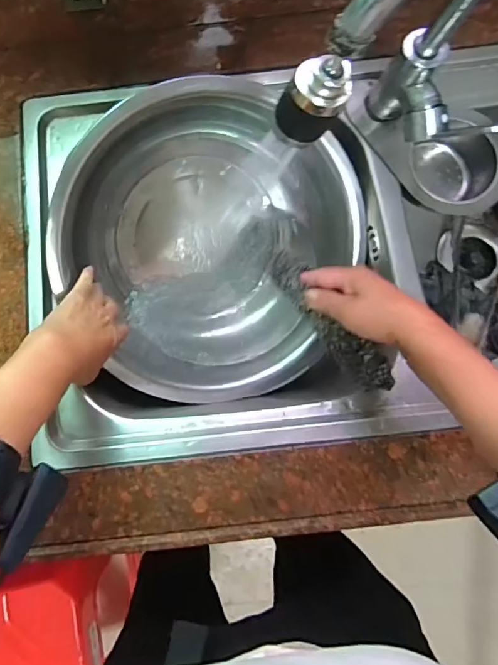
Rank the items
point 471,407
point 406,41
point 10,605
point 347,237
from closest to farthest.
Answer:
point 471,407 < point 406,41 < point 347,237 < point 10,605

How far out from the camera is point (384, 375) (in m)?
0.459

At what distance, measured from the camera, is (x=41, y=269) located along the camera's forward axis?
485 millimetres

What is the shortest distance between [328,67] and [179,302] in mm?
399

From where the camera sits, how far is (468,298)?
0.691m

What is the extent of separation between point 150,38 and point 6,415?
0.481 meters

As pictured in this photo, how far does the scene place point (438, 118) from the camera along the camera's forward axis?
1.553 ft

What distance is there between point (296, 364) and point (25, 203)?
0.382 m

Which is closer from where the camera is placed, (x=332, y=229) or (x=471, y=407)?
(x=471, y=407)

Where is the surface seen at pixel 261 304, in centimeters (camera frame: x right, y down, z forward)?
(1.4, -4.5, 63.4)

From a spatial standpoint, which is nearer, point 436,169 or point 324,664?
point 324,664

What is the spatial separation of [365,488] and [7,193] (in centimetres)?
50.3

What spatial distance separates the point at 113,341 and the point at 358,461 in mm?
281

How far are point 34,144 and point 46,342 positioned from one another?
265mm

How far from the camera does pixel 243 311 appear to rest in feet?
2.088

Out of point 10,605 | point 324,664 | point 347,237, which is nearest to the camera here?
point 324,664

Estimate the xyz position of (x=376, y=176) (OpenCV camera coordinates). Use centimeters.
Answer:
(15.1, -19.3, 54.5)

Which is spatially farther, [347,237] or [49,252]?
[347,237]

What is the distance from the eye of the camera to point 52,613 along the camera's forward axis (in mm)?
742

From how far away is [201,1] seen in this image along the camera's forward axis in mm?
467

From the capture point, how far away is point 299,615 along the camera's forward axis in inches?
30.04

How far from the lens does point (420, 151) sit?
612 millimetres

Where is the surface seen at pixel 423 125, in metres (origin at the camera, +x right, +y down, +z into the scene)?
(0.185, -0.225, 0.481)
